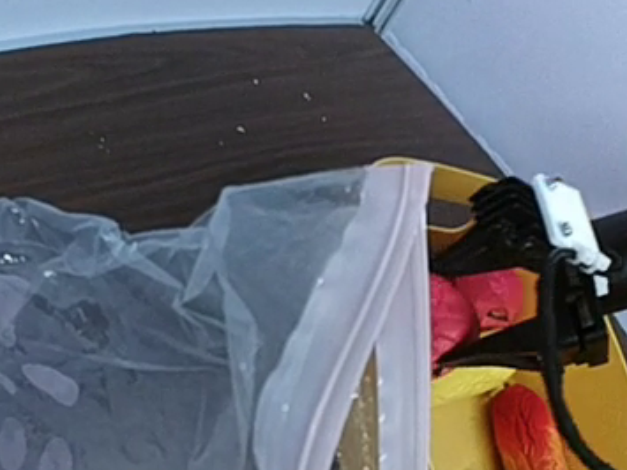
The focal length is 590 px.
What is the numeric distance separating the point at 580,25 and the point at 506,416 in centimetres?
49.3

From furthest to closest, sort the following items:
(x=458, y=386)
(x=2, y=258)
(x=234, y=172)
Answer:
(x=234, y=172) > (x=458, y=386) > (x=2, y=258)

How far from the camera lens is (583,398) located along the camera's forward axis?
0.428 metres

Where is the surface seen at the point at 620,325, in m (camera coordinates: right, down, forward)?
(0.380, 0.106, 0.662)

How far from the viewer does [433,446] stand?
42.8cm

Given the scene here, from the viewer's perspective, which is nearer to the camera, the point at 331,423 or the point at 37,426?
the point at 331,423

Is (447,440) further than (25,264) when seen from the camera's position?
Yes

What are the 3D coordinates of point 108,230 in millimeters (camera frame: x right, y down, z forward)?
(-149, -5, 416)

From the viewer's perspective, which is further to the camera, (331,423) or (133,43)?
(133,43)

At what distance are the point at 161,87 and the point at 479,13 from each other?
45.4 cm

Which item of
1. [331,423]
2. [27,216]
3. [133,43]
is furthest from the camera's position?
[133,43]

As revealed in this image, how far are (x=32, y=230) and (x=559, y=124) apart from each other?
62.3 centimetres

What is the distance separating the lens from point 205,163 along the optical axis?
0.512m

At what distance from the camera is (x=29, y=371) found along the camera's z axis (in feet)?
1.085

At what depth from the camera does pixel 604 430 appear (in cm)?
40.2

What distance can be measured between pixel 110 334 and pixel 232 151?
23.6 centimetres

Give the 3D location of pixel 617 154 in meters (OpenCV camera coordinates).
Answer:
(0.374, -0.105, 0.666)

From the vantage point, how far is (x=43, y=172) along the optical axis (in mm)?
432

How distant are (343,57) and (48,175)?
0.426m

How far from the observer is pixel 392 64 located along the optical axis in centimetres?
77.7

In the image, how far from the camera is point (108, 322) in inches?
14.05

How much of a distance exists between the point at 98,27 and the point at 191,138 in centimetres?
18.2

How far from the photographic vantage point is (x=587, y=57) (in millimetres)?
665
